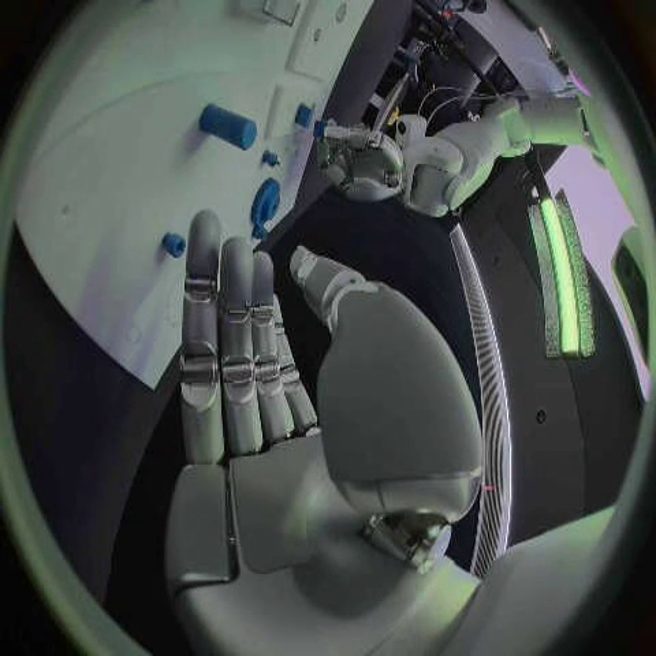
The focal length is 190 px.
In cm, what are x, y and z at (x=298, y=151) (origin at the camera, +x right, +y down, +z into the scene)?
(-4.4, -24.5, 26.5)

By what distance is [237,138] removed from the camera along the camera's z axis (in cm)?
8.1

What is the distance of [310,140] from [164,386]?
419 millimetres

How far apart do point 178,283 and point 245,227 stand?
0.126m

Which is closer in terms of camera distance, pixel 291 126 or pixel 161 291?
pixel 161 291

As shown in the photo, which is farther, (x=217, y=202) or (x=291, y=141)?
(x=291, y=141)

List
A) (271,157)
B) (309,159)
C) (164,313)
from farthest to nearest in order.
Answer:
(309,159) > (271,157) > (164,313)

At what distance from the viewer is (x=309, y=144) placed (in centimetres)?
28.6

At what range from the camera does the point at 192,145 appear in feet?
0.279

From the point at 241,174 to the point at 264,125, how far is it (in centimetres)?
5.1

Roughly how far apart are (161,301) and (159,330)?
3.0 cm

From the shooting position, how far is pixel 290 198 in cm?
37.1

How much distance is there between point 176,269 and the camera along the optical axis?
14.1 centimetres

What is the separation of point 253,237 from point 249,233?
0.016 meters

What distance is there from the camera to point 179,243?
0.107m

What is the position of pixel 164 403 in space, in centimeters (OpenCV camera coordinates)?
(-26.3, 10.2, 23.0)

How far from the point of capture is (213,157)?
0.375ft

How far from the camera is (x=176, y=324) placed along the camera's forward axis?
0.179 meters

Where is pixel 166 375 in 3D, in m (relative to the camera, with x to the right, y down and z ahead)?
(-0.232, 0.057, 0.212)

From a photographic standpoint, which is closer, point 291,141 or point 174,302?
point 174,302

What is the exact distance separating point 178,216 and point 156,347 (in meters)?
0.120

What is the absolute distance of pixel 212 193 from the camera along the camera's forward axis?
13.8cm

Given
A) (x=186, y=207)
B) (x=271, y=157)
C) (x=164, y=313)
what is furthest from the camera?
(x=271, y=157)
